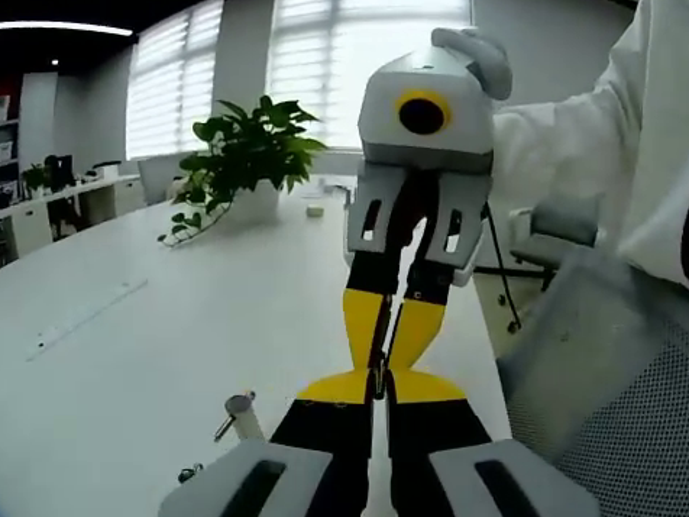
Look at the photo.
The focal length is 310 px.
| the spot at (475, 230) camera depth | 151 millimetres. |
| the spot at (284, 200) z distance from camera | 1165 millimetres. |
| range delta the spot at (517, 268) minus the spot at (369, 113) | 2092 millimetres. |
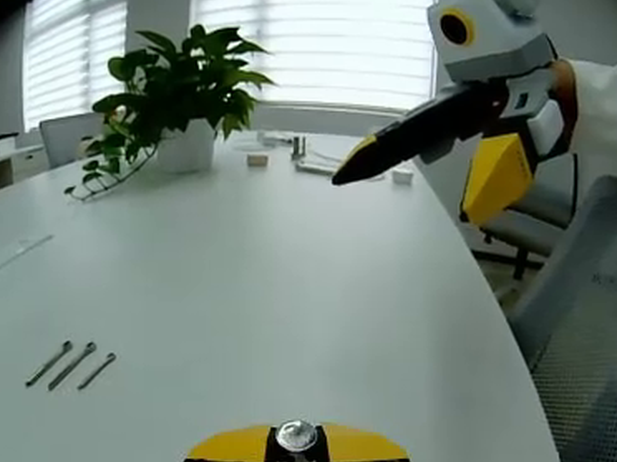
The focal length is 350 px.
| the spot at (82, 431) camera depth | 142 millimetres. |
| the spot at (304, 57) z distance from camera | 2218 millimetres. |
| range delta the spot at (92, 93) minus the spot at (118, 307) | 2383 millimetres. |
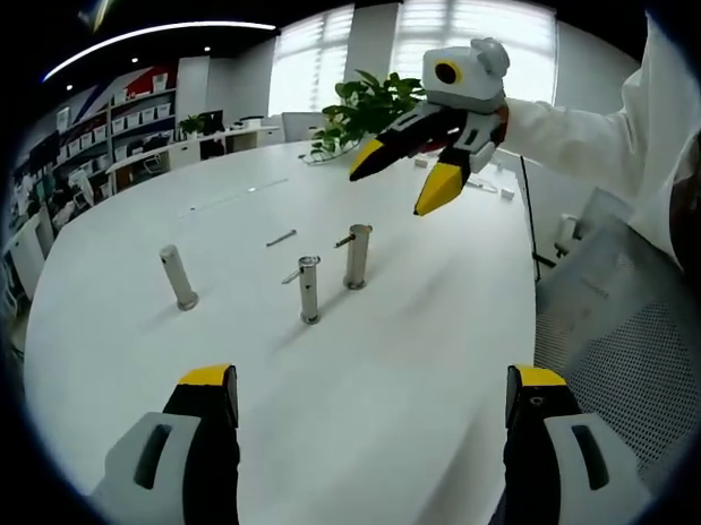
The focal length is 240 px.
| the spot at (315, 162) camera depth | 746 millimetres. |
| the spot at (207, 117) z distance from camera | 2532 millimetres. |
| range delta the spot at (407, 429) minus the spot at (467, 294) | -122 millimetres. |
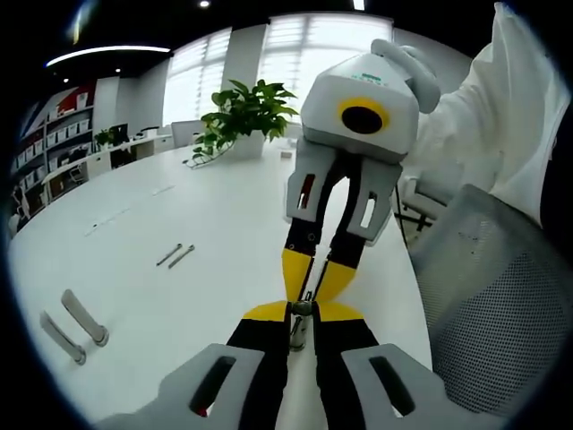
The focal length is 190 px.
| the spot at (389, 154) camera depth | 110 millimetres. |
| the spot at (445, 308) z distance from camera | 175 millimetres. |
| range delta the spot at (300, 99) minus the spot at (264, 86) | 1443 millimetres. |
